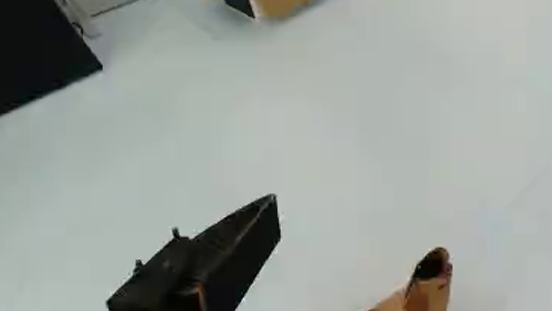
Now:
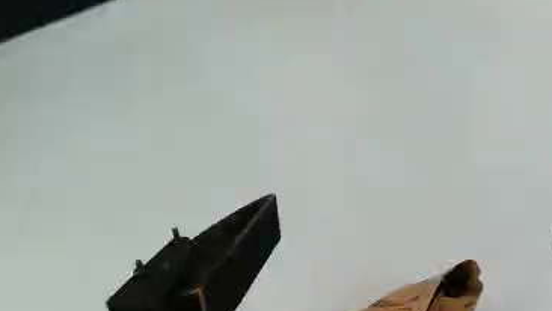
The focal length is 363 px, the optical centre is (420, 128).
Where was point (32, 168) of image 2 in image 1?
[29, 231]
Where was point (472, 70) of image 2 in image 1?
[435, 101]
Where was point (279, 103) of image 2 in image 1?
[263, 147]
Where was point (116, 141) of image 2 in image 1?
[110, 197]
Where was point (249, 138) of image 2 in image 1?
[237, 181]
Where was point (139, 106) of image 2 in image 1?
[130, 164]
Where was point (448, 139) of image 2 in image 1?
[419, 163]
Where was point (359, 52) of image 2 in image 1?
[332, 95]
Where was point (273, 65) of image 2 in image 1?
[254, 115]
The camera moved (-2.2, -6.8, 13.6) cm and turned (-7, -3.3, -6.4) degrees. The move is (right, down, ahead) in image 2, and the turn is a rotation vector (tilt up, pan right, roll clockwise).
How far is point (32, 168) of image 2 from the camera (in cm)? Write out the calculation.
In image 1: (29, 231)
Lens distortion: too large to triangulate
Estimated depth ≈ 100.6 cm
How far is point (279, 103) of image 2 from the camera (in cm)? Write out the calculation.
In image 1: (263, 147)
Lens distortion: small
With the camera's turn undone = (263, 147) rotated by (7, 3.3, 6.4) degrees = (288, 87)
Parallax in y = 87 - 103 = -16 px
Pixels from centre = 87 - 128 = -41 px
Depth = (focal length * move down - pixels from centre * move ahead) / parallax = (363 * (-6.8) - (-41) * 13.6) / (-16) = (-2468.4 - (-557.6)) / (-16) = -1910.8 / (-16) = 119.4 cm
